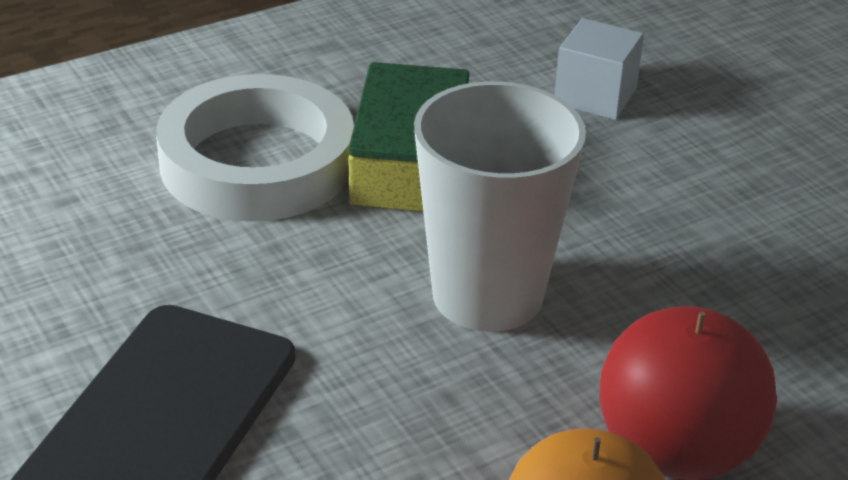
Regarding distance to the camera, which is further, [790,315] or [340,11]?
[340,11]

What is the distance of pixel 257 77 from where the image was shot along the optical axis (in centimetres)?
84.0

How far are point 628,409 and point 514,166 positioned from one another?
15.7 centimetres

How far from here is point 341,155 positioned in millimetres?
785

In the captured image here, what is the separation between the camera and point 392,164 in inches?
30.21

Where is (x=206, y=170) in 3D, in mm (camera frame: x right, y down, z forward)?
(-112, -36, 769)

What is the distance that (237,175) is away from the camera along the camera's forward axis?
766 millimetres

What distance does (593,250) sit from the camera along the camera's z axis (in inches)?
30.11

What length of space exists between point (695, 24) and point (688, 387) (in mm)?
406

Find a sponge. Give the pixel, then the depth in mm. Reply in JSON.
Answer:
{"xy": [392, 133], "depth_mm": 775}

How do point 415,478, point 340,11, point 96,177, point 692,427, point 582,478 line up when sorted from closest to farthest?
point 582,478, point 692,427, point 415,478, point 96,177, point 340,11

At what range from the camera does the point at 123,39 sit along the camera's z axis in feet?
7.815

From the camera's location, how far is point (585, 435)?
1.899ft

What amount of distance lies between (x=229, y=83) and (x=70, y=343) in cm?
20.0

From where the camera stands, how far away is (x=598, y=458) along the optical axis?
56.7cm

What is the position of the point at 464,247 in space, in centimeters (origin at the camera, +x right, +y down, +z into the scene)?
(1.8, 0.3, 67.8)

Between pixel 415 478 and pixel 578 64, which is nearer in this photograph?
pixel 415 478

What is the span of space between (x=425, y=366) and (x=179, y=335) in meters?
0.115
